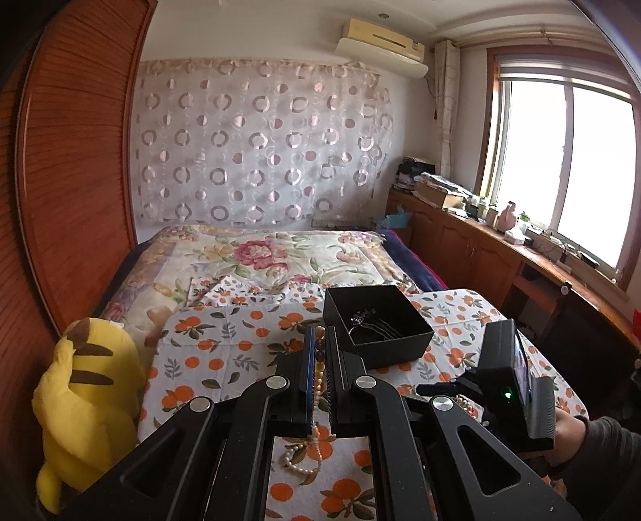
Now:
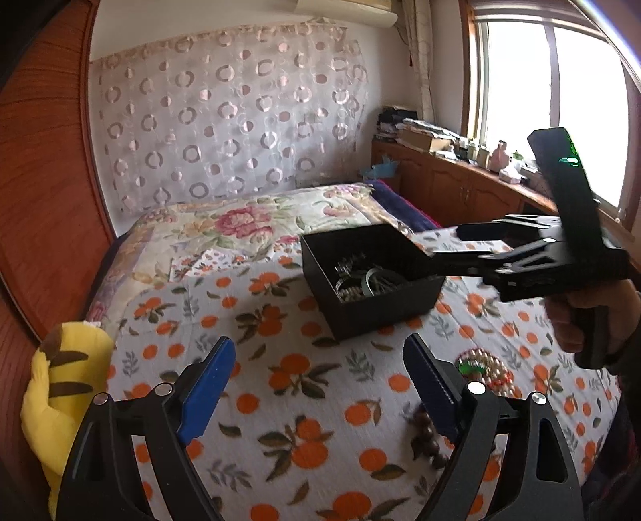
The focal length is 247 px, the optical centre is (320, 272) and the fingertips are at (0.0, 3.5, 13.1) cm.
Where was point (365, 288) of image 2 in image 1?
[372, 337]
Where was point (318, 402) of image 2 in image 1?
[329, 415]
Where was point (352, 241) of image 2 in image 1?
[365, 296]
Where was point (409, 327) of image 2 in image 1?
[400, 369]
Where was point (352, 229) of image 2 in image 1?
[367, 287]
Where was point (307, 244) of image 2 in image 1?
[331, 296]
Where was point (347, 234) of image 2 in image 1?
[362, 291]
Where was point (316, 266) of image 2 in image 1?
[336, 315]
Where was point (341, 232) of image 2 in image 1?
[358, 288]
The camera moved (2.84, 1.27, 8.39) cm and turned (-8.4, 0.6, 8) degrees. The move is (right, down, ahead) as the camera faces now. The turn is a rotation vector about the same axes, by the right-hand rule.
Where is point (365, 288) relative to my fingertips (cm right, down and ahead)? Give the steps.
Same point in image 1: (372, 337)
Lens distortion: small
Without the rotation = (372, 337) rotated by (8.4, -0.6, -8) degrees = (374, 292)
Parallax in x = 374 - 365 = 9 px, too small to triangulate
Estimated depth ≈ 27.2 cm
Right of the camera = (x - centre x) * depth / focal length = (365 - 320) * 27.2 / 247 = 5.0 cm
Down from the camera = (y - centre y) * depth / focal length = (288 - 272) * 27.2 / 247 = 1.8 cm
Offset = (right, down, depth) - fingertips = (5.0, 1.8, 27.2) - (0.0, 3.5, 13.1) = (5.0, -1.7, 14.1) cm
If I closed now, would that point be between the fingertips? no
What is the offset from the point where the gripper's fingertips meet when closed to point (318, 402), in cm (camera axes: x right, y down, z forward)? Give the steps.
Same point in image 1: (329, 415)
Lens distortion: too large to triangulate
Estimated depth ≈ 18.8 cm
Right of the camera ≈ -0.1 cm
Down from the camera ≈ 11.0 cm
Offset = (right, down, depth) - fingertips = (-0.1, 11.0, 18.8) - (0.0, 3.5, 13.1) = (-0.1, 7.5, 5.7) cm
If I closed now, would that point be between the fingertips? no
